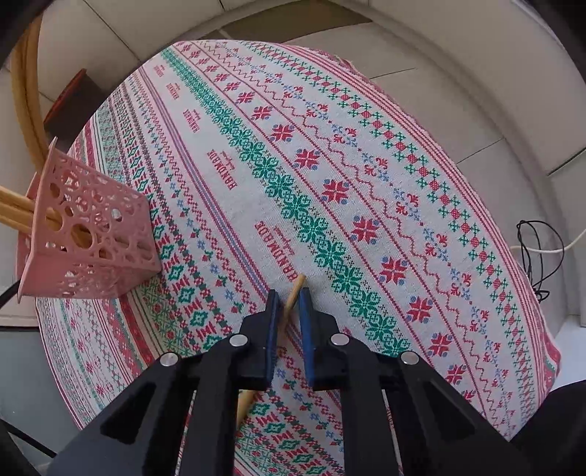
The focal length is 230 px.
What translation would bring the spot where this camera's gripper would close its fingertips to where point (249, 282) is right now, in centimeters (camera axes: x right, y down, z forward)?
(-2.5, -1.2, 0.3)

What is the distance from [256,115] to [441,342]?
202 mm

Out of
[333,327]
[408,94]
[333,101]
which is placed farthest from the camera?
[408,94]

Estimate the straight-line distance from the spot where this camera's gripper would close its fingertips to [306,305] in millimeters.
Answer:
25

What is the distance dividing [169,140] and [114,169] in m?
0.081

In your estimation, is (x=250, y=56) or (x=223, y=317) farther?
(x=250, y=56)

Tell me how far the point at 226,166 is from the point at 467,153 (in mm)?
516

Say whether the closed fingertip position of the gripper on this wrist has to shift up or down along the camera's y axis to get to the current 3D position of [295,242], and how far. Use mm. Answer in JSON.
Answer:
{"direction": "up", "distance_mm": 36}

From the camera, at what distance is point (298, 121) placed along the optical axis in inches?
5.71

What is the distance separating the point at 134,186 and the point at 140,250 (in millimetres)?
79

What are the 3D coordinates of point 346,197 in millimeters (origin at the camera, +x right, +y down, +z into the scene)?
(34, -27, 130)

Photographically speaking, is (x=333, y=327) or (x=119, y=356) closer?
(x=333, y=327)

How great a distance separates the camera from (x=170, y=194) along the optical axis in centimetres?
15.6

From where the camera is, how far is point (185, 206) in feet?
0.494

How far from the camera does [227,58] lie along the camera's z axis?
0.594 ft

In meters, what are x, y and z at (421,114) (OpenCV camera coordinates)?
(0.306, -0.295, 0.395)

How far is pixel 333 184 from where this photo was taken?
0.132m

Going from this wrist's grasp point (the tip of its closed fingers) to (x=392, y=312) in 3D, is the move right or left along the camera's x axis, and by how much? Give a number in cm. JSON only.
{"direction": "right", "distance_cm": 5.7}

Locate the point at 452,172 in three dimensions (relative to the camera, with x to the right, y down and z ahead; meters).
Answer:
(0.111, -0.048, 0.119)

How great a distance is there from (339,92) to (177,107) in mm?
154

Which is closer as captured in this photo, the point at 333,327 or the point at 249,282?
the point at 333,327

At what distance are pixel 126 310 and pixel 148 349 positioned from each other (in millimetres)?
39

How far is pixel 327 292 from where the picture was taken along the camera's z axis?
0.405 feet

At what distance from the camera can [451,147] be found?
1.216ft

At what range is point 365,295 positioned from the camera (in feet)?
0.391

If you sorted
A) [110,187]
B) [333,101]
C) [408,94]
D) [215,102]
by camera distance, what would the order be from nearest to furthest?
[110,187], [333,101], [215,102], [408,94]

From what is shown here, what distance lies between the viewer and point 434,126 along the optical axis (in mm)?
385
